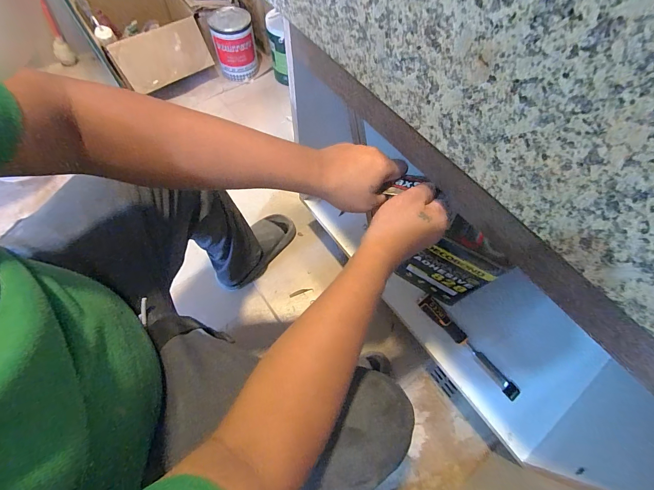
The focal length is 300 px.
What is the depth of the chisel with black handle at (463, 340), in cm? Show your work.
Endpoints: (422, 298), (518, 396)
Physical size ≈ 31.0 cm
Apparent size = √((518 - 422)² + (396 - 298)²) = 137 px
Depth = focal length × physical size / apparent size = 300 × 31.0 / 137 = 67.9 cm
